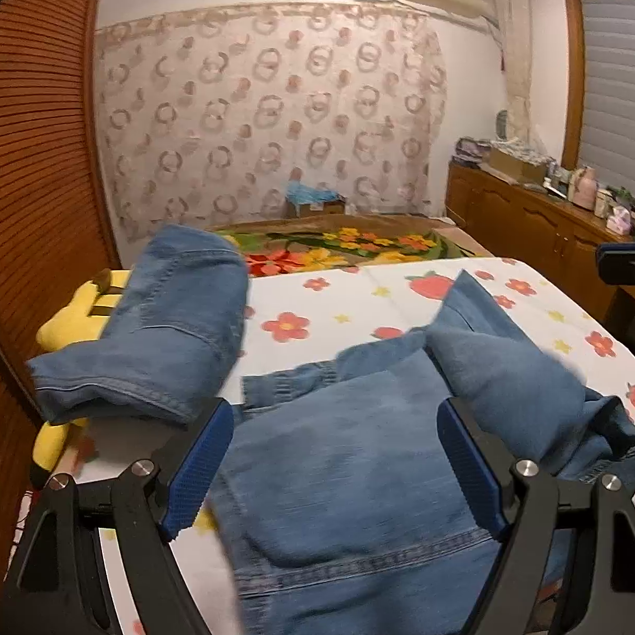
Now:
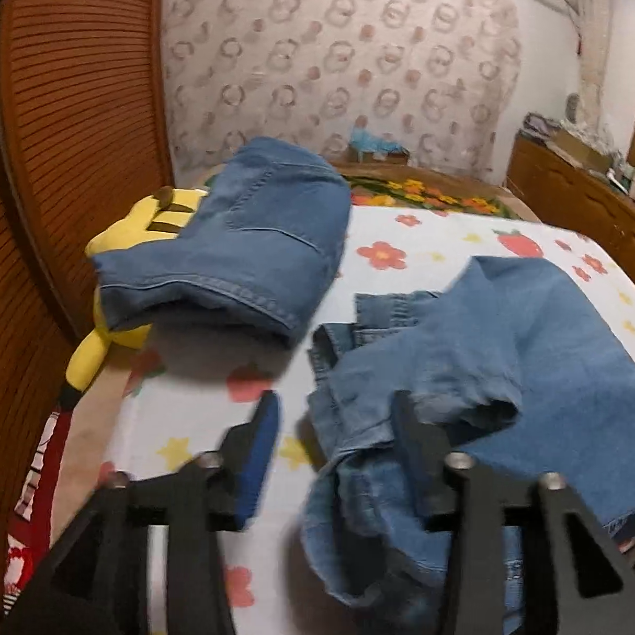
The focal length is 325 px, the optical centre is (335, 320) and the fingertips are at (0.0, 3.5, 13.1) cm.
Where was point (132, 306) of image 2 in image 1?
[62, 405]
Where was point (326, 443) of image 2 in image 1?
[219, 511]
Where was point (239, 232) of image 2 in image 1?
[142, 330]
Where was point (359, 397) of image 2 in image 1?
[244, 467]
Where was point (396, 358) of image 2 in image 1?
[273, 432]
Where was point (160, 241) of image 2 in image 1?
[83, 343]
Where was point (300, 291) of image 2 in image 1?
[190, 382]
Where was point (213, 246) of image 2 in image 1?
[121, 346]
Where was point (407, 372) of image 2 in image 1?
[281, 444]
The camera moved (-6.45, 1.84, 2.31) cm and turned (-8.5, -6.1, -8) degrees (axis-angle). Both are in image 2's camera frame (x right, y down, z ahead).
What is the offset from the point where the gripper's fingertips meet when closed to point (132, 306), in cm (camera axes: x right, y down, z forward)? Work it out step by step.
Same point in image 1: (62, 405)
Lens distortion: too large to triangulate
Depth ≈ 19.0 cm
Right of the camera ≈ -13.8 cm
Down from the camera ≈ -1.0 cm
Offset = (right, down, depth) − fingertips = (-13.8, -1.0, 19.0) − (0.0, 3.5, 13.1) = (-13.8, -4.5, 5.9) cm
If I closed now, would that point be between the fingertips? no
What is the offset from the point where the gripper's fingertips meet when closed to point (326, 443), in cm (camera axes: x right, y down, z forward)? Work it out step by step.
Same point in image 1: (219, 511)
Lens distortion: too large to triangulate
Depth ≈ 17.3 cm
Right of the camera ≈ -0.5 cm
Down from the camera ≈ 6.9 cm
Offset = (right, down, depth) − fingertips = (-0.5, 6.9, 17.3) − (0.0, 3.5, 13.1) = (-0.5, 3.4, 4.2) cm
If I closed now, would that point be between the fingertips? no
